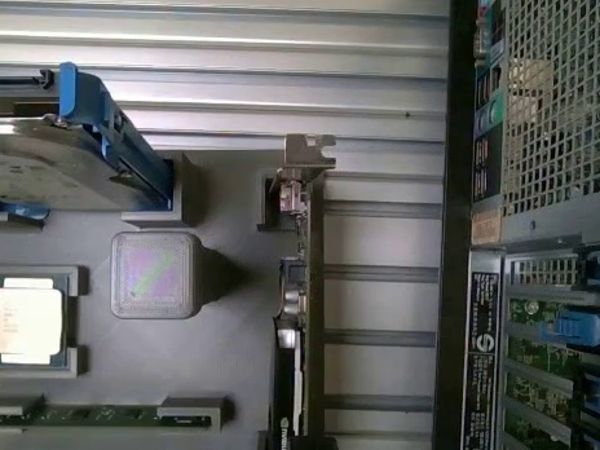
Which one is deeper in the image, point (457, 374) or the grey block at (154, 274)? Depth comparison of the grey block at (154, 274) and point (457, 374): the farther is point (457, 374).
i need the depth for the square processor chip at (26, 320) Seen from the camera, the square processor chip at (26, 320) lies at a depth of 28.1 cm.
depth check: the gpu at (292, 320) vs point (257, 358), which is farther Between the gpu at (292, 320) and point (257, 358), the object deeper in the scene is point (257, 358).
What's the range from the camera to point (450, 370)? The distance between the lens and point (450, 370) is 29.5 cm.
